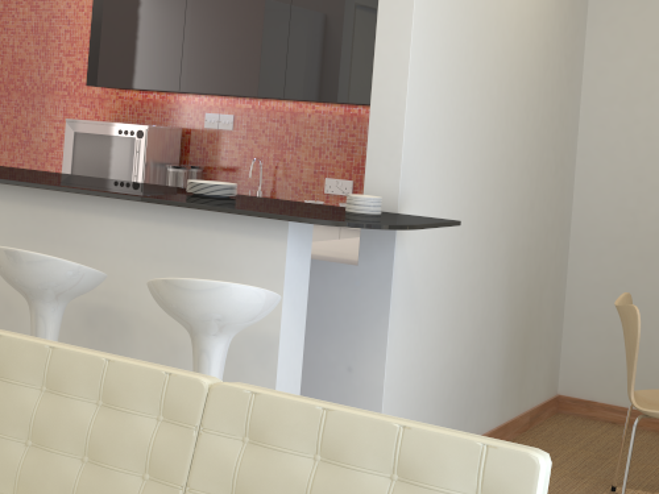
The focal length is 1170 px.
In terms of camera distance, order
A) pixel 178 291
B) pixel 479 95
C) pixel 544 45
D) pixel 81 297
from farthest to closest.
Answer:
pixel 544 45 → pixel 479 95 → pixel 81 297 → pixel 178 291

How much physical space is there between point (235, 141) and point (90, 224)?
3.38 metres

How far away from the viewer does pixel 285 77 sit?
7354mm

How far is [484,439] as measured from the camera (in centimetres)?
247

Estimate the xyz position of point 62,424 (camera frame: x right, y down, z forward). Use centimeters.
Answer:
(-66, 44, 288)

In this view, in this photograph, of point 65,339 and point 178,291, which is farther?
point 65,339

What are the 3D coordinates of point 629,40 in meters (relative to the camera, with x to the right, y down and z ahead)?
(1.70, -1.18, 6.73)

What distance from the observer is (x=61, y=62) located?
8.63 metres

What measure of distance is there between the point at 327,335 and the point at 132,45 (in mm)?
3713

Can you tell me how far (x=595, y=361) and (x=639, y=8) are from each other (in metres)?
2.03

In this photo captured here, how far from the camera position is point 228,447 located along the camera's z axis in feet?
8.82

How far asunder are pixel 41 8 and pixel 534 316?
4.53m

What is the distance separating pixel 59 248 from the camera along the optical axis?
4732mm

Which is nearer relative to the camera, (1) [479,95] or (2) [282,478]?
(2) [282,478]

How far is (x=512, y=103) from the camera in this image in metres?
5.81

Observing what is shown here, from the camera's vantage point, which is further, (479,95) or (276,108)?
(276,108)

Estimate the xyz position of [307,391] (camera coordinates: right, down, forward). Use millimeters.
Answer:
(-95, 597, 4959)

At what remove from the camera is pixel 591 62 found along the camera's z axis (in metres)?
6.83

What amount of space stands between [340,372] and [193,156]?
3575 mm

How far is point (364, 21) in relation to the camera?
279 inches

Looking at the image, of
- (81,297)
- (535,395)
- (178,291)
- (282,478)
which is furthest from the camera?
(535,395)

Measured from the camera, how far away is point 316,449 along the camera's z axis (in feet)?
8.55

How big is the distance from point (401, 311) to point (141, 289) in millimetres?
1073
